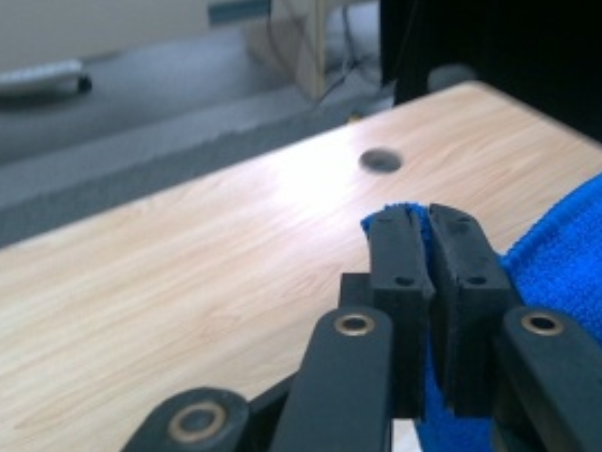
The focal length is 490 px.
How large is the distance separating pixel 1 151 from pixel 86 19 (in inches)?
21.55

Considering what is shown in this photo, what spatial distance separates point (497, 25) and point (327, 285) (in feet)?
4.267

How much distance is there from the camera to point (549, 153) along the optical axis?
0.553 meters

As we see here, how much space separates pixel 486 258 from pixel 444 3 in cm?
162.2

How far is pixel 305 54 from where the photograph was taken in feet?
5.846

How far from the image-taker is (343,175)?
53.1cm

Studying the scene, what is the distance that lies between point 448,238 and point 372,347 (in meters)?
0.034

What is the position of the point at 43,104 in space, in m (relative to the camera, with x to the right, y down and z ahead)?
(-0.885, -0.427, 1.822)

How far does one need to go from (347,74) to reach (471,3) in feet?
2.031

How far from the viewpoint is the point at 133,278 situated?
434mm

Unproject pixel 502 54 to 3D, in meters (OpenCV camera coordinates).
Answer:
(0.621, -0.529, 1.418)

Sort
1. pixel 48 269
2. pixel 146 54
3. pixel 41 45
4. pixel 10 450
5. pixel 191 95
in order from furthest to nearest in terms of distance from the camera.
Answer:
1. pixel 146 54
2. pixel 191 95
3. pixel 41 45
4. pixel 48 269
5. pixel 10 450

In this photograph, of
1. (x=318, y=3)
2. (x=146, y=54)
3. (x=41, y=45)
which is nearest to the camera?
(x=41, y=45)

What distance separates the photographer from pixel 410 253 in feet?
0.283

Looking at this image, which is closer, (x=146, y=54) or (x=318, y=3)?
(x=318, y=3)

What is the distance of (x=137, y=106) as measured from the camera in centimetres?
179.9

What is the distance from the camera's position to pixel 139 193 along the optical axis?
1.446 metres

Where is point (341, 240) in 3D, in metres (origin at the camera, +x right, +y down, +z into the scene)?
(0.039, 0.014, 0.457)

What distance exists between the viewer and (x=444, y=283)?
0.269ft

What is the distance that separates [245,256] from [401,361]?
1.232 feet

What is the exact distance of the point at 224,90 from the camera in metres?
1.881

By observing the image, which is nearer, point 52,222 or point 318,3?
point 52,222

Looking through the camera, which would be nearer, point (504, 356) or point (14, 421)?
point (504, 356)
